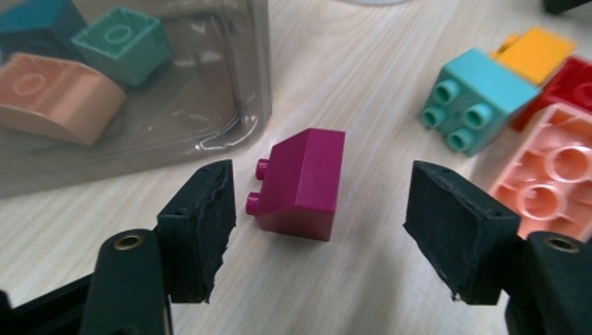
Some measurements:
(1) Hey, which is nearer the camera, the point at (420, 87) or the teal brick at pixel (476, 98)?
Solution: the teal brick at pixel (476, 98)
(2) Hey, which is nearer the camera, the point at (475, 152) or the magenta brick at pixel (300, 183)?
Solution: the magenta brick at pixel (300, 183)
(3) Hey, which is nearer the camera, the point at (141, 92) or the point at (388, 318)?
Solution: the point at (388, 318)
(4) Hey, which is nearer the camera, the point at (310, 165) or the point at (39, 115)?
Solution: the point at (310, 165)
(5) I want to know how far the point at (367, 221) is from the camera. Give it in centimetres.
Solution: 13 cm
